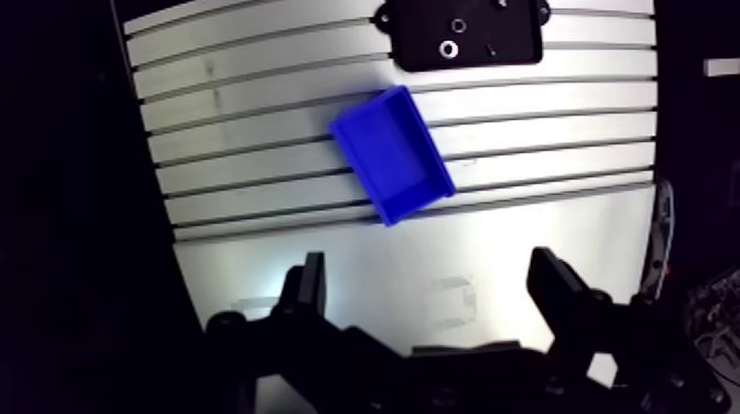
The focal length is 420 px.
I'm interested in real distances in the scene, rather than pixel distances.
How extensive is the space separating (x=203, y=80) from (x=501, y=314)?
59.5 cm

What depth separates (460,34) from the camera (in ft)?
1.667

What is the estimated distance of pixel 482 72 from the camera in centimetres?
53.2

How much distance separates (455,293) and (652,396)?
579 millimetres

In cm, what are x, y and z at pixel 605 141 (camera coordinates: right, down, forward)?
(38.8, -10.8, 56.5)

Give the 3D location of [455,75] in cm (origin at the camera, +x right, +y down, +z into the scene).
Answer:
(13.5, -18.2, 53.4)

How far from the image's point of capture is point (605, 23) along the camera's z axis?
49.5 cm

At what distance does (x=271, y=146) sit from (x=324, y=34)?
17.2 cm

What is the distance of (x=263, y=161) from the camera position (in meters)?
0.582

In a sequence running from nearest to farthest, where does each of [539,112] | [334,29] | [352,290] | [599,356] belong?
[334,29]
[539,112]
[352,290]
[599,356]

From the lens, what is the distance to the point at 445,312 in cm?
66.8

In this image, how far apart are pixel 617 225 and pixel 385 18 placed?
0.491 m

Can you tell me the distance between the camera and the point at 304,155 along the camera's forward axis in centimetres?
58.0

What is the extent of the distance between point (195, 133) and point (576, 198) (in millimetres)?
578

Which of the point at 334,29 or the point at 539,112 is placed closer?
the point at 334,29

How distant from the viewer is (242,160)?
1.907 feet

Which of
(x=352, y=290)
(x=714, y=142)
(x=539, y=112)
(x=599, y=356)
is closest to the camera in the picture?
(x=539, y=112)

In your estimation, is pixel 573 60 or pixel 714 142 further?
pixel 714 142

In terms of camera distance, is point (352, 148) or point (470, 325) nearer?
point (352, 148)

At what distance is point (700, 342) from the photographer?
1.717 m

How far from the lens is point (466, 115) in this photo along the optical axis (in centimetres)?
55.6

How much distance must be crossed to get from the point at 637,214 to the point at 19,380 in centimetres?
203.7

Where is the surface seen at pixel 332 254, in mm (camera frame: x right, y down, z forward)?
(-33, 65, 628)
